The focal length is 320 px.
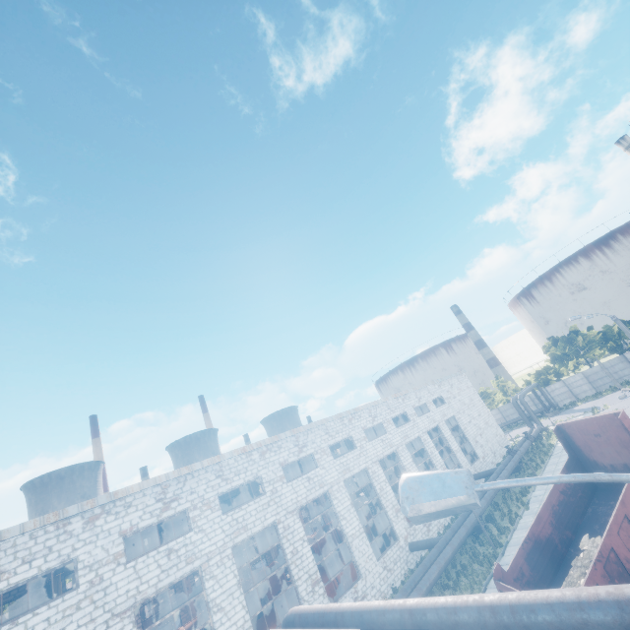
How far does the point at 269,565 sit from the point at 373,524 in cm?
1129

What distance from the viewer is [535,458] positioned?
3225 centimetres

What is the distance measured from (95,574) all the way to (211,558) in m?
4.78

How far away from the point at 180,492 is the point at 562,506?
1696 cm

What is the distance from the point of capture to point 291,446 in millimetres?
21562

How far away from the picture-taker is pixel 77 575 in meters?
12.4

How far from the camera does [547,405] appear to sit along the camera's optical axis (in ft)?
176

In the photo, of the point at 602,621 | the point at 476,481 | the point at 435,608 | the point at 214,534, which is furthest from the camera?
the point at 476,481

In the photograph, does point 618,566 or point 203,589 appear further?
point 203,589

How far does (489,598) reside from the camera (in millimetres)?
5691

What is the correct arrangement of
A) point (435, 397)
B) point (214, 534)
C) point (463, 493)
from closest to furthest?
point (463, 493)
point (214, 534)
point (435, 397)

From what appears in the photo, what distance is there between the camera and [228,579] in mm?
15195

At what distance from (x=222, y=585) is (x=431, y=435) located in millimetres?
31858

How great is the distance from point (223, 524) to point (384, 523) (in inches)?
620

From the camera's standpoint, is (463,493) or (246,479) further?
(246,479)

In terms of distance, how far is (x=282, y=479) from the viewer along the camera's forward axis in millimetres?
19750

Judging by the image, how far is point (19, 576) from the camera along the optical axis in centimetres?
1148

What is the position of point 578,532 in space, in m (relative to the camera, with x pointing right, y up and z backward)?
(9.87, -8.14, -11.81)

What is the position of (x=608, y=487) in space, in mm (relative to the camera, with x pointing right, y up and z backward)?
(11383, -6693, -12203)

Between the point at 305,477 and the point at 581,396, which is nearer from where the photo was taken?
the point at 305,477

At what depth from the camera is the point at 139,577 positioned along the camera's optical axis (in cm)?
1337

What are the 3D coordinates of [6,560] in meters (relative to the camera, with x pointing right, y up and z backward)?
(-11.28, -8.98, -11.52)

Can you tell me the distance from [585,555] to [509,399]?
57353 mm
